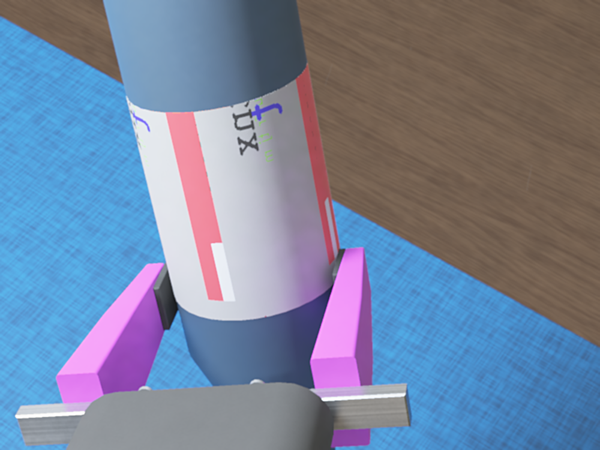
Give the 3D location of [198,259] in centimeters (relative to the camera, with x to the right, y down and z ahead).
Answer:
(-3.3, 1.1, 43.6)

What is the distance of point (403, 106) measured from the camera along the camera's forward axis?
1834mm

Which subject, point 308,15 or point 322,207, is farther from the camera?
point 308,15

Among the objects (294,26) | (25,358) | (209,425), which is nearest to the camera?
(209,425)

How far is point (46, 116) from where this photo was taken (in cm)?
76.6

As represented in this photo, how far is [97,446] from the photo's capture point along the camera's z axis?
1.201 ft

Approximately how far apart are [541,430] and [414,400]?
2.48 inches

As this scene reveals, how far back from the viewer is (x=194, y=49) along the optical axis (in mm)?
399

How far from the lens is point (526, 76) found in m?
1.870

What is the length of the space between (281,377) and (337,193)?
4.247 ft

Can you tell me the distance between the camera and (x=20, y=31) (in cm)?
80.7

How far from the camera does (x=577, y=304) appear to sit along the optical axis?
5.390 ft

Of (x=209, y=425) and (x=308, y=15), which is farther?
(x=308, y=15)

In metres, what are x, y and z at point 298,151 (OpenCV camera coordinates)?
(0.000, -0.024, 0.426)

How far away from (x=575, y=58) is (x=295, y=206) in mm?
1530

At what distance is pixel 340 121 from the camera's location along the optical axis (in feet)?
5.961

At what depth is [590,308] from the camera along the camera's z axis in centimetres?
163.9

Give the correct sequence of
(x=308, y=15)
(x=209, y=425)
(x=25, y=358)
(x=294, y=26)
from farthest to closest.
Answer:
(x=308, y=15) > (x=25, y=358) > (x=294, y=26) > (x=209, y=425)

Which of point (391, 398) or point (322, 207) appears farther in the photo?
point (322, 207)

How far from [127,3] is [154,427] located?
0.416ft

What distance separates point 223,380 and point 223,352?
0.014m

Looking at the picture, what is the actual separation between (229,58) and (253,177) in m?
0.040

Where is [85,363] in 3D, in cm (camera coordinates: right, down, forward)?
(-6.5, 4.2, 40.5)
